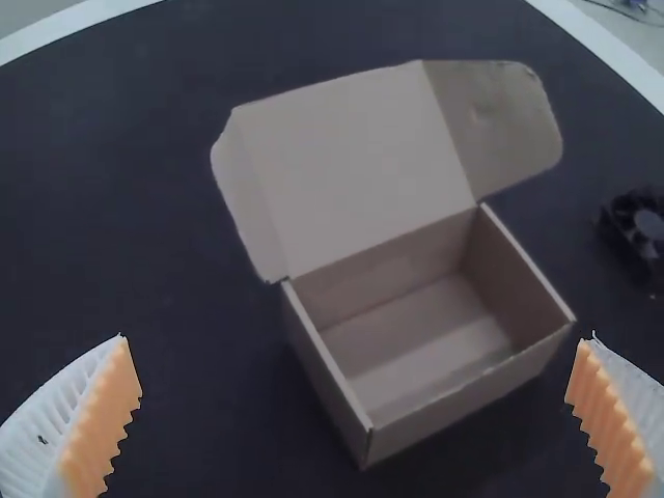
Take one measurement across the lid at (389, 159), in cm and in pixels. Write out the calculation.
True span: about 12.8 cm
Edges: (356, 75), (417, 229)
Span in pixels = sqrt((417 - 356)^2 + (229 - 75)^2) = 166 px
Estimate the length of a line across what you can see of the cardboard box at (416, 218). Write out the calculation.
True span: about 27.4 cm
Edges: (352, 74), (496, 398)
Span in pixels = sqrt((496 - 352)^2 + (398 - 74)^2) = 355 px
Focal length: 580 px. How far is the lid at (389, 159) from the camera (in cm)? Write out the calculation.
Distance = focal length * true span / span in pixels = 580 * 12.8 / 166 = 44.7 cm
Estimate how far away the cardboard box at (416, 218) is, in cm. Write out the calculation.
Distance = focal length * true span / span in pixels = 580 * 27.4 / 355 = 44.8 cm
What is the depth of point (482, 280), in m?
0.482
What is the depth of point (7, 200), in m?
0.547
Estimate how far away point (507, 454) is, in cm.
41.5
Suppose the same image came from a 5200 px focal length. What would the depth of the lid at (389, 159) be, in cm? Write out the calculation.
Distance = focal length * true span / span in pixels = 5200 * 12.8 / 166 = 401.0 cm
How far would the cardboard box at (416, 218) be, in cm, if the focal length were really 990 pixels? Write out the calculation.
Distance = focal length * true span / span in pixels = 990 * 27.4 / 355 = 76.4 cm
